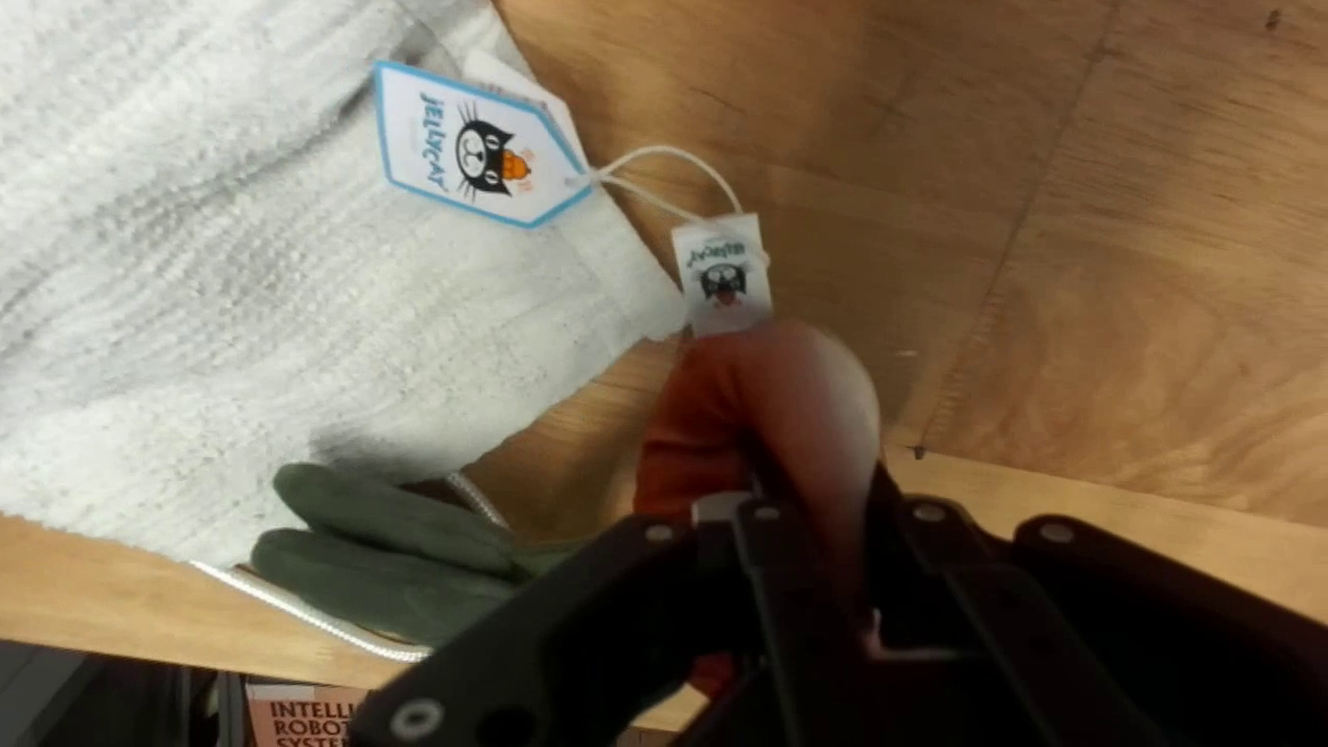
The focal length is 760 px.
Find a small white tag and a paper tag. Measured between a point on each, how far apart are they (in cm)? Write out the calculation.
Small white tag: at (717, 250), depth ≈ 17.3 cm
Paper tag: at (477, 151), depth ≈ 19.0 cm
Offset in the image plane ≈ 6.5 cm
Depth offset = 19.0 - 17.3 = 1.7 cm
Straight-line distance = sqrt(offset in the image plane^2 + depth offset^2) = sqrt(6.5^2 + 1.7^2) = 6.7 cm
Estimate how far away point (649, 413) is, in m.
0.241
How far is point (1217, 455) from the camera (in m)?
0.254
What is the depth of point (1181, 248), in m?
0.221
